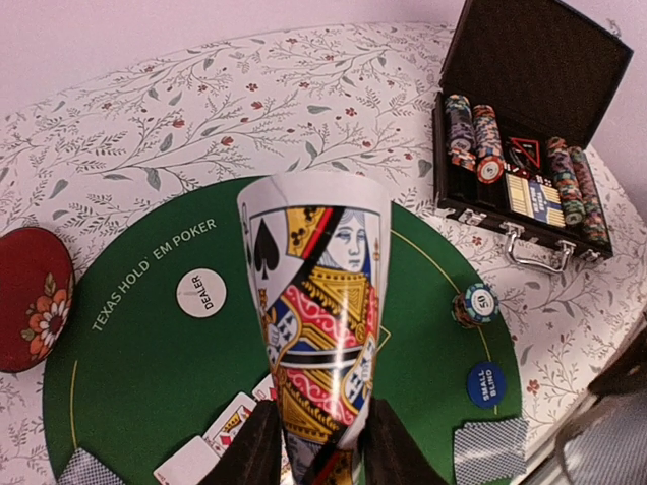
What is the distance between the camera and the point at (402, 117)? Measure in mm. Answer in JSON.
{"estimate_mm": 459}
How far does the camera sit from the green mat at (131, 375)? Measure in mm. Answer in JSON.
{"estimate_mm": 262}
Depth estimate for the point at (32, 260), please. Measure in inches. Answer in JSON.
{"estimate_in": 11.0}
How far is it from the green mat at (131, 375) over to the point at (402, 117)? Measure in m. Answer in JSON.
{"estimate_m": 0.453}
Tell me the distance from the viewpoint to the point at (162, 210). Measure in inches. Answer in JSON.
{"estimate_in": 13.3}
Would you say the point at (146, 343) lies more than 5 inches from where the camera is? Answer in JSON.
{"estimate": true}
